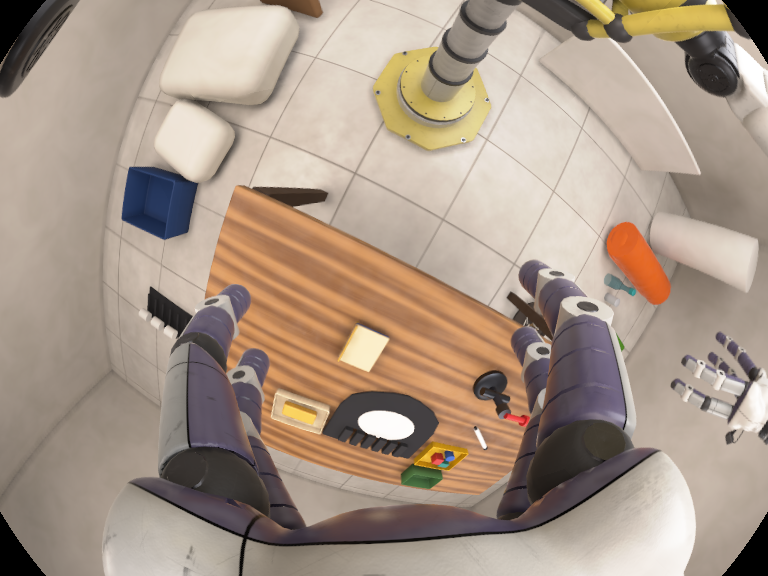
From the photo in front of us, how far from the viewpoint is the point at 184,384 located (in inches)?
2.69

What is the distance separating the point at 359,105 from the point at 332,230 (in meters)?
0.965

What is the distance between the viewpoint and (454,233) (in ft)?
4.407

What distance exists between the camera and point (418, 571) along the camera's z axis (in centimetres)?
1.9

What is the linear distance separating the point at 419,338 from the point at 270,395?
0.466 m

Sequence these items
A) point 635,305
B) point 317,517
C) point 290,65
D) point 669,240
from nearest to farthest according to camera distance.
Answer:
point 290,65 < point 669,240 < point 635,305 < point 317,517

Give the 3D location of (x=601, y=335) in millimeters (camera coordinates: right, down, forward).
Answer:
(82, 18, 76)

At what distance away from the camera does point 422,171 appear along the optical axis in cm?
123.3

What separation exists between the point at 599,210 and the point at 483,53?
1.316 m

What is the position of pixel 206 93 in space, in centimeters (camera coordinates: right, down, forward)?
(-84.5, -92.5, 83.5)

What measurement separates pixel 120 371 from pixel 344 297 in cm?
295.9

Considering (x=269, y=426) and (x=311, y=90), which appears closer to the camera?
(x=269, y=426)

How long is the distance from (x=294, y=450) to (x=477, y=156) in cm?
153.8

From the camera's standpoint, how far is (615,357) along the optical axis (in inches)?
2.54

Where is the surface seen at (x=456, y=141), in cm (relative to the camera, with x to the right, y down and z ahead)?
(35.3, -71.3, 113.8)

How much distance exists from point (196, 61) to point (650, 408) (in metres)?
3.756

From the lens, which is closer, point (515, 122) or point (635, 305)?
point (515, 122)

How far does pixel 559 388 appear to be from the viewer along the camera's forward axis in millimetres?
65

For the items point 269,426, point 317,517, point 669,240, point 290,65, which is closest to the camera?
point 269,426

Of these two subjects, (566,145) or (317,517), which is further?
(317,517)

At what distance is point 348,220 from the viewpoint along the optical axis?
1312 mm

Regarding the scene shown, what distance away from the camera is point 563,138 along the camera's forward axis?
1143 millimetres

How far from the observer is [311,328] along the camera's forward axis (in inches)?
24.38
